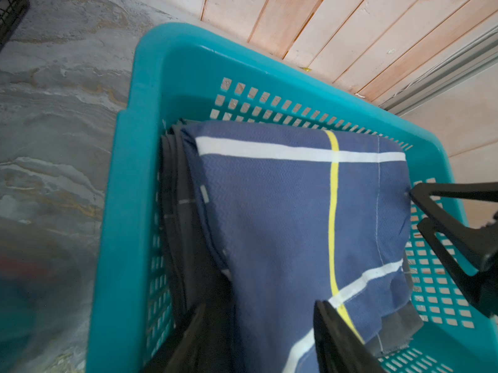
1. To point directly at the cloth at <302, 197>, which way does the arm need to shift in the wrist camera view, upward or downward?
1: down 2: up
2
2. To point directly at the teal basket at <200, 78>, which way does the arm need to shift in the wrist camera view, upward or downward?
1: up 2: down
1
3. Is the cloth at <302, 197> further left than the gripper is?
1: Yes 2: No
2
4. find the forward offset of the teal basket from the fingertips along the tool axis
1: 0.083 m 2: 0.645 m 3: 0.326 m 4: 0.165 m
1
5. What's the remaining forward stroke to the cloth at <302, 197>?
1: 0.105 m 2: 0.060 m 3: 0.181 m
2
